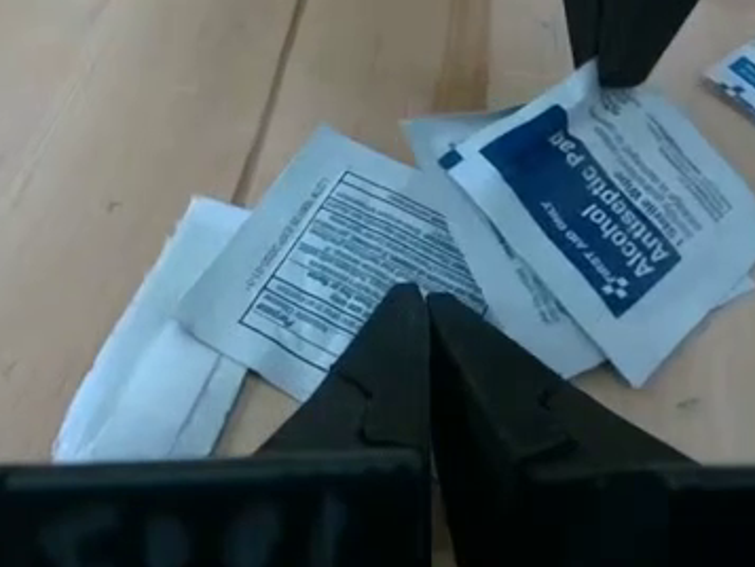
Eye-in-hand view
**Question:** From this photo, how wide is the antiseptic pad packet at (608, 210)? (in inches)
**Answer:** 1.9 in.

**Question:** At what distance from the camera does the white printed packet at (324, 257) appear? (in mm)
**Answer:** 119 mm.

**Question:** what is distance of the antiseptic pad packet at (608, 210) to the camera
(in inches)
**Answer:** 4.8 in.

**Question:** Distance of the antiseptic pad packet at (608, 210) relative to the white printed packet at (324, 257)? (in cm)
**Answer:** 5.1 cm.

